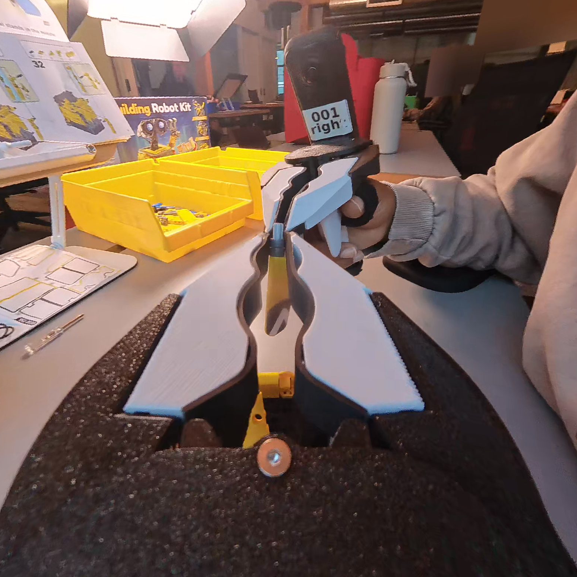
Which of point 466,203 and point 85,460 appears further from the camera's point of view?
point 466,203

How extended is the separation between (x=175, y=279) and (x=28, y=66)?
0.297 metres

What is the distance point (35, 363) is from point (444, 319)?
0.423m

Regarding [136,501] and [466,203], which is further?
[466,203]

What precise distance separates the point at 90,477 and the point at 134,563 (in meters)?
0.019

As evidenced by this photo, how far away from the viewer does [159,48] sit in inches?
24.83

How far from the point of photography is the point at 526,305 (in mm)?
367

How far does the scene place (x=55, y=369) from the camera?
28.1cm

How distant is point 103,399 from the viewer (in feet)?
0.218

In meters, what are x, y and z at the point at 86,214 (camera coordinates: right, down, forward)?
(-0.351, -0.130, 0.507)

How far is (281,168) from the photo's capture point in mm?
246

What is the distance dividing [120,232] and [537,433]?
1.819 ft

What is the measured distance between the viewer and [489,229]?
35.4 cm

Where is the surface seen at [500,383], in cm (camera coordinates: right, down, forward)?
(18.6, 8.2, 27.2)

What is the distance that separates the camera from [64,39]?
37.9cm

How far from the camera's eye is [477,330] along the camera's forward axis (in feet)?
1.079

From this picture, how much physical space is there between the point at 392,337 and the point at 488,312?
1.123ft

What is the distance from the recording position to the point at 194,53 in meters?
0.671

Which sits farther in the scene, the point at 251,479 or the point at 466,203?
the point at 466,203

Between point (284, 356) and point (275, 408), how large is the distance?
10.4 centimetres

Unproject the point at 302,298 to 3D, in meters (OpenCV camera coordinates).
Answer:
(0.005, 0.003, 0.106)
